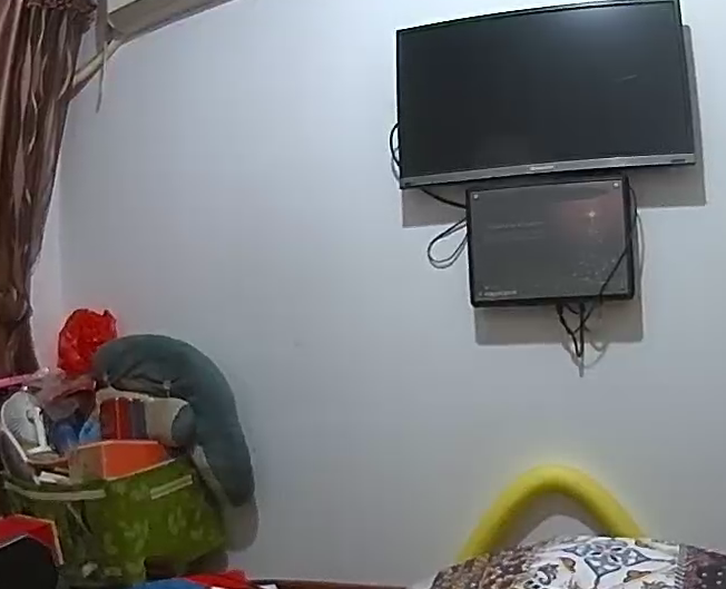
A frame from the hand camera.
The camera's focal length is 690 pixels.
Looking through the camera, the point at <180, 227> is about 211 cm away.
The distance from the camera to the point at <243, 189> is 201 cm.
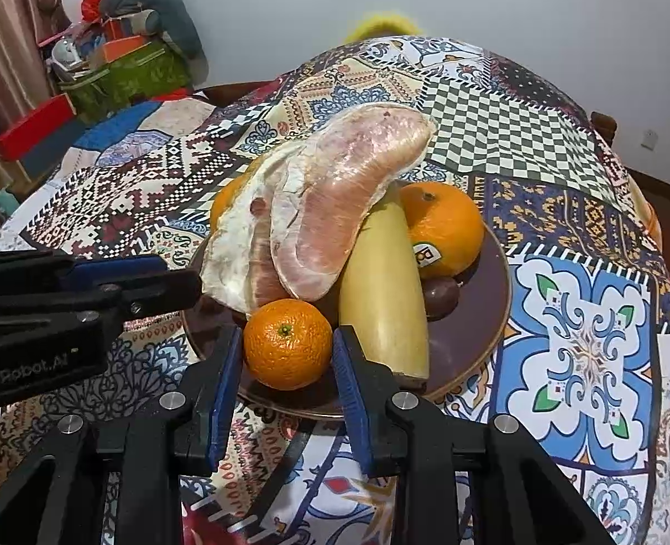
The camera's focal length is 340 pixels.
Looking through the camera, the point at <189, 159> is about 31 cm away.
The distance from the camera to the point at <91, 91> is 110 cm.
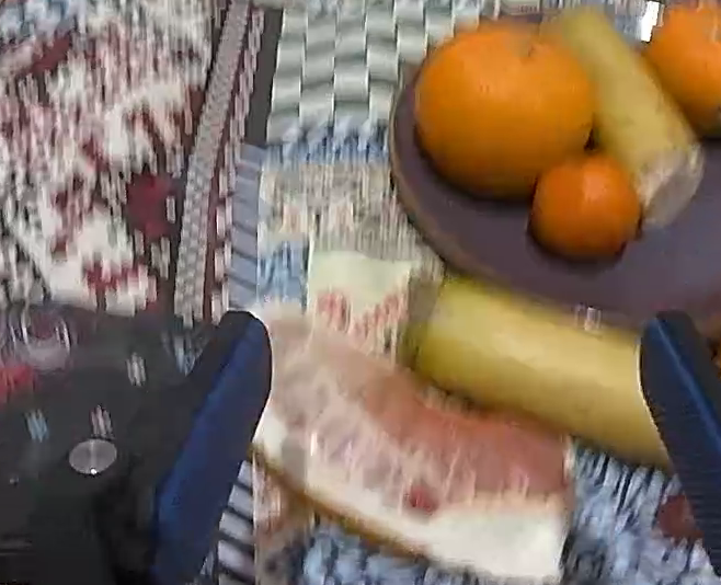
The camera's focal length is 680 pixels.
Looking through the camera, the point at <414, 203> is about 23 cm away.
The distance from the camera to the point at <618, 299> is 22 cm.
